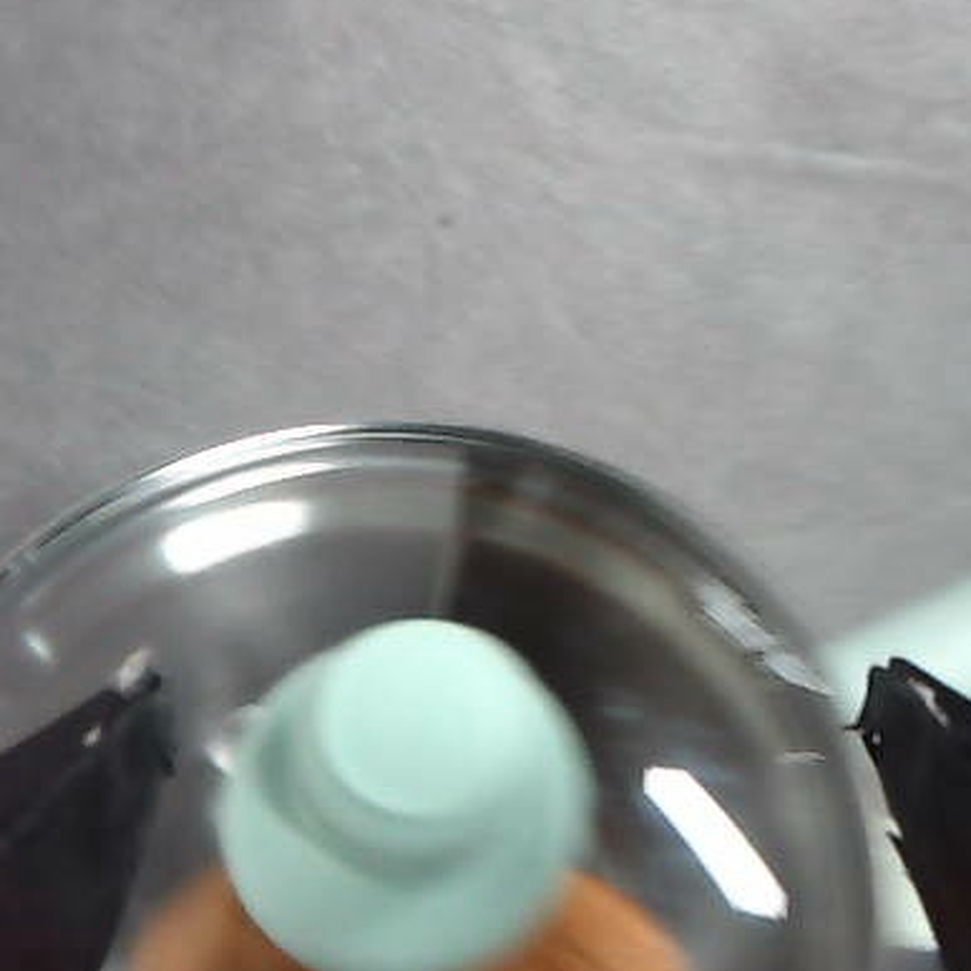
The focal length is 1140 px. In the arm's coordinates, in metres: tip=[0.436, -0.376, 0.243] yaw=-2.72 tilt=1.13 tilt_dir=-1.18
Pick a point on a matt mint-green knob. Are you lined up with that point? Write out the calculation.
Matt mint-green knob: pixel (411, 801)
Where the gripper would land, going straight down: (517, 823)
Gap right in the picture ≈ -0.013 m
Gap up in the picture ≈ -0.002 m
Picture right, in the arm's axes = (cos(yaw), sin(yaw)) = (cos(-2.72), sin(-2.72)) = (-0.912, -0.409)
Picture up, in the arm's axes = (-sin(yaw), cos(yaw)) = (0.409, -0.912)
Move = gap right × picture right + gap up × picture up = -0.013 × (-0.912, -0.409) + (-0.002) × (0.409, -0.912) = (0.011, 0.007) m
Target = tip + move = (0.436, -0.376) + (0.011, 0.007) = (0.447, -0.369) m
Length of the move = √(0.011² + 0.007²) = 0.013 m
Lined up (within 0.02 m)? 0.013 < 0.02, so yes
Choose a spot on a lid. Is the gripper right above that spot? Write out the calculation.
Lid: pixel (360, 703)
Where the gripper would land, going straight down: (517, 823)
Gap right in the picture ≈ -0.020 m
Gap up in the picture ≈ 0.008 m
Picture right, in the arm's axes = (cos(yaw), sin(yaw)) = (cos(-2.72), sin(-2.72)) = (-0.912, -0.409)
Picture up, in the arm's axes = (-sin(yaw), cos(yaw)) = (0.409, -0.912)
Move = gap right × picture right + gap up × picture up = -0.020 × (-0.912, -0.409) + 0.008 × (0.409, -0.912) = (0.022, 0.001) m
Target = tip + move = (0.436, -0.376) + (0.022, 0.001) = (0.458, -0.375) m
Length of the move = √(0.022² + 0.001²) = 0.022 m
Lined up (within 0.02 m)? 0.022 ≥ 0.02, so no
